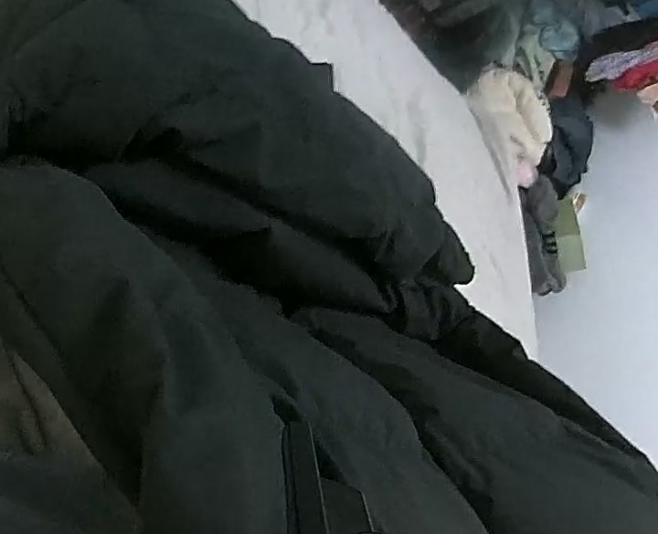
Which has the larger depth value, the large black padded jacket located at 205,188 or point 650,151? point 650,151
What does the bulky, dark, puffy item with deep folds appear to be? A padded jacket or similar padded covering.
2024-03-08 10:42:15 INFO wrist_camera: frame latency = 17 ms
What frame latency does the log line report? 17 ms
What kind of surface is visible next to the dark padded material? A white surface that looks like fabric is visible next to it.
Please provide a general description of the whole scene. A large, dark, puffy padded garment or covering fills much of the view, lying in thick folds over a white surface. Assorted clothes or fabric items in several colours are piled in the upper right, beside a plain pale area. Part of a black object, possibly the gripper, is visible at the bottom edge.
